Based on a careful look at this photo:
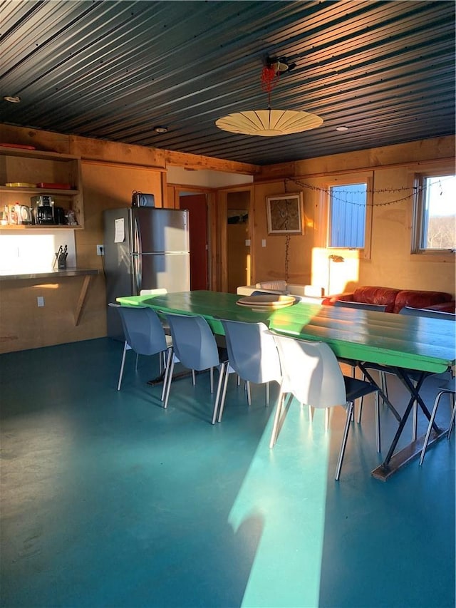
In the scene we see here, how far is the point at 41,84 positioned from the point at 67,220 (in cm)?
186

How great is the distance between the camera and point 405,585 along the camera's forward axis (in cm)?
166

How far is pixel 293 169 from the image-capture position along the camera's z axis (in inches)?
277

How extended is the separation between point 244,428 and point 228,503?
884mm

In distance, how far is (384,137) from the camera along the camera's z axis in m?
5.43

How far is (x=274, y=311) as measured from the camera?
3.40 metres

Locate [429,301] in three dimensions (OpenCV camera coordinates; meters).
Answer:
(2.36, -0.03, 5.21)

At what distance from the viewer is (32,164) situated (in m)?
5.08

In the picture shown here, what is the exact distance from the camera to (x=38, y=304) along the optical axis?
529cm

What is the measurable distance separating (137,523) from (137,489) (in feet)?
0.95

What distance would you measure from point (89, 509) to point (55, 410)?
55.6 inches

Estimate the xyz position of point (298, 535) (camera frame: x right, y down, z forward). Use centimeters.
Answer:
(31, 101, 194)

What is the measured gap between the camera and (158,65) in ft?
10.6

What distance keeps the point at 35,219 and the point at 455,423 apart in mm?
4524

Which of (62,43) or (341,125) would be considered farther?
(341,125)

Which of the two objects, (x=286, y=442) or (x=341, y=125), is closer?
(x=286, y=442)

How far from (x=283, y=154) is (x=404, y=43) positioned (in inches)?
145

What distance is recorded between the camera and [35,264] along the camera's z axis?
5.21m

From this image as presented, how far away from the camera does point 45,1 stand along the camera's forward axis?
2395 millimetres

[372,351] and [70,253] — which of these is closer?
[372,351]

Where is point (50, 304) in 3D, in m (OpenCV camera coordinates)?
(-2.16, 0.00, 5.40)

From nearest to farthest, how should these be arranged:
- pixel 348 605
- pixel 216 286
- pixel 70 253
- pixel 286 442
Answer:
1. pixel 348 605
2. pixel 286 442
3. pixel 70 253
4. pixel 216 286

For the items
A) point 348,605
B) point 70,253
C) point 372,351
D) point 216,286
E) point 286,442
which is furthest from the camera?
point 216,286
